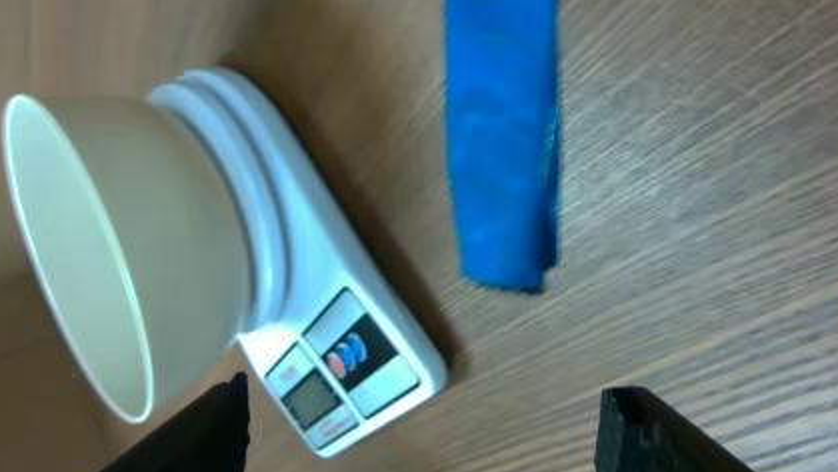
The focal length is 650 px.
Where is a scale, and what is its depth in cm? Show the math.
Location: (341, 351)
Endpoints: (163, 87), (386, 423)
Size in the image = sqrt((386 - 163)^2 + (423 - 87)^2) = 403 px
Real size: about 20.2 cm
Distance = focal length * real size / size in the image = 650 * 20.2 / 403 = 32.6 cm
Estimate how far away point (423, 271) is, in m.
0.289
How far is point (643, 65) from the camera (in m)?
0.188
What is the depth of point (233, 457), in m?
0.089
